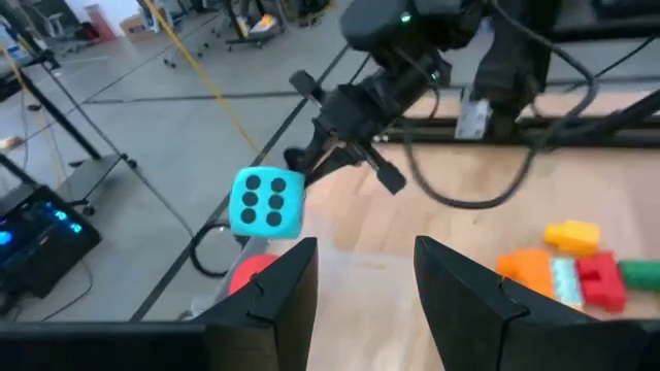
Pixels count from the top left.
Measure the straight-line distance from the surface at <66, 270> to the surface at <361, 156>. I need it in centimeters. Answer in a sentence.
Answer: The Euclidean distance from the surface at <66, 270> to the surface at <361, 156> measures 245.6cm.
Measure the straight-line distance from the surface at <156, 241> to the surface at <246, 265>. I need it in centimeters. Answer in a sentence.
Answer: The Euclidean distance from the surface at <156, 241> to the surface at <246, 265> measures 187.0cm.
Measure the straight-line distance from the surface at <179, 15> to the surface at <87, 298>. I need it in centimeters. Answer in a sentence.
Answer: The Euclidean distance from the surface at <179, 15> to the surface at <87, 298> measures 479.7cm.
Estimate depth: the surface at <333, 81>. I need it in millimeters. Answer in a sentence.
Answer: The distance from the camera to the surface at <333, 81> is 2940mm.
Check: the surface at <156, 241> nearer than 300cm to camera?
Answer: Yes.
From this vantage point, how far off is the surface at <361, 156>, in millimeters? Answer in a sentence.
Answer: In this image, the depth of the surface at <361, 156> is roughly 375mm.
